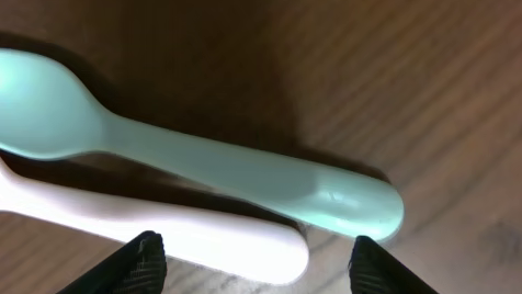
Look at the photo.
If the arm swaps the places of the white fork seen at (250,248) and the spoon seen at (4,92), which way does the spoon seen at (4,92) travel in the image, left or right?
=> Right
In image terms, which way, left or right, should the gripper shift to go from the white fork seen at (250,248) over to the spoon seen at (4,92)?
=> Left
